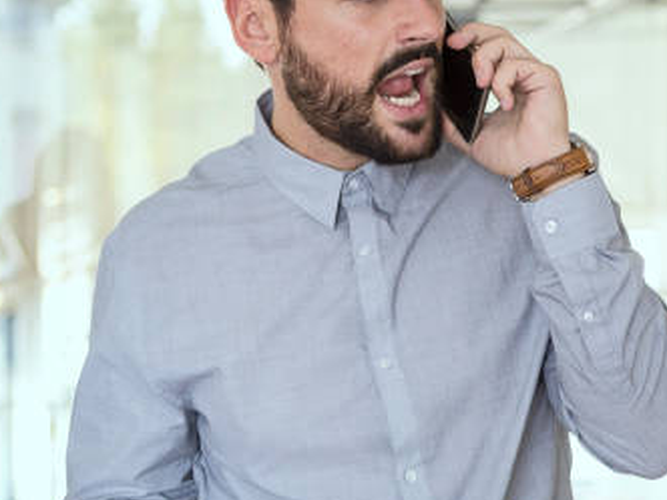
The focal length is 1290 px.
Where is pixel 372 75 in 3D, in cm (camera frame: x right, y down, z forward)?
(4, -16, 119)

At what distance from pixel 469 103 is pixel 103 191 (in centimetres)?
228

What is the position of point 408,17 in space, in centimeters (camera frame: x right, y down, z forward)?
(7, -22, 119)

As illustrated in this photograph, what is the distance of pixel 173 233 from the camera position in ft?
4.22

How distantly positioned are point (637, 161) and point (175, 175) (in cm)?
124

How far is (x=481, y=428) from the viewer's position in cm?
121

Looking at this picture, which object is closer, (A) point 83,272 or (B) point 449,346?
(B) point 449,346

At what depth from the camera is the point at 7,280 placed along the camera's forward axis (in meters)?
3.34

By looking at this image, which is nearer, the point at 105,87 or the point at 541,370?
the point at 541,370

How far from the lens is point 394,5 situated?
1192 mm

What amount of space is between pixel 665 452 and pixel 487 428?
0.17 meters

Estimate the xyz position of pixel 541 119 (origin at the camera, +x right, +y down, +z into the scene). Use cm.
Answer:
(19, -12, 116)

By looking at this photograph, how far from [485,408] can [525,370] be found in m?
0.06

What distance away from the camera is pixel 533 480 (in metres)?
1.24

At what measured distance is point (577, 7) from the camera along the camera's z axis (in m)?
3.39

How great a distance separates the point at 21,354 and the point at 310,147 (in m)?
2.19

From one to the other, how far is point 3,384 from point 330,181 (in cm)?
226

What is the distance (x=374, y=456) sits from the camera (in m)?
1.20

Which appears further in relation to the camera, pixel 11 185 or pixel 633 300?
pixel 11 185

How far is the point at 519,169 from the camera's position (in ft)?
3.84

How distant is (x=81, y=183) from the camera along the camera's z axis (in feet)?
11.0
